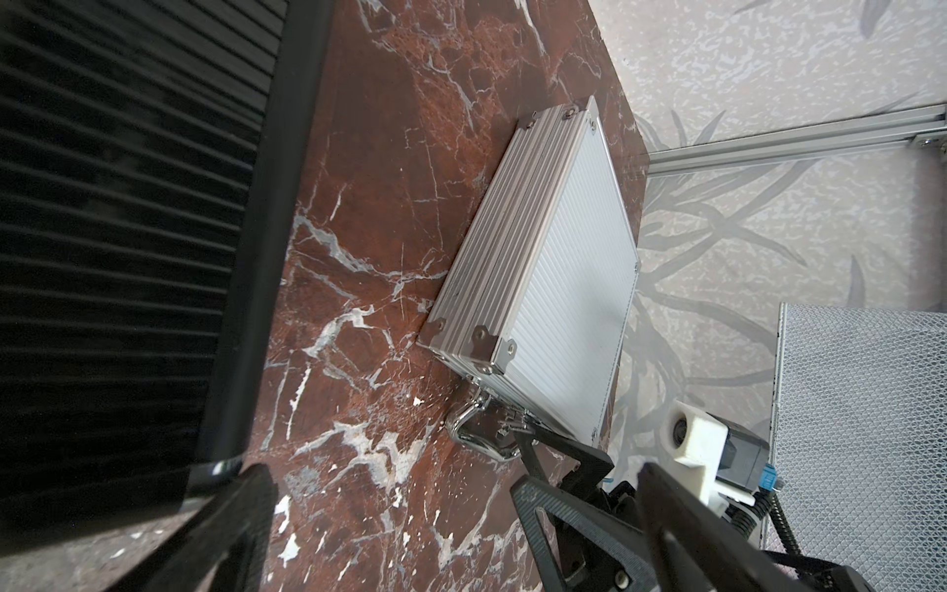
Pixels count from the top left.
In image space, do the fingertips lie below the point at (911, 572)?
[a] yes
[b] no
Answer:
b
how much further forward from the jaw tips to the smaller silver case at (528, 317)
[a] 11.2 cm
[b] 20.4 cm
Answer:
a
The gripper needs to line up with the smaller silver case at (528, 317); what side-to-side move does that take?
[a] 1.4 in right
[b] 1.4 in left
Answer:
a
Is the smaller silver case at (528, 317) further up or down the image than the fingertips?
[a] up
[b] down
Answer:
a
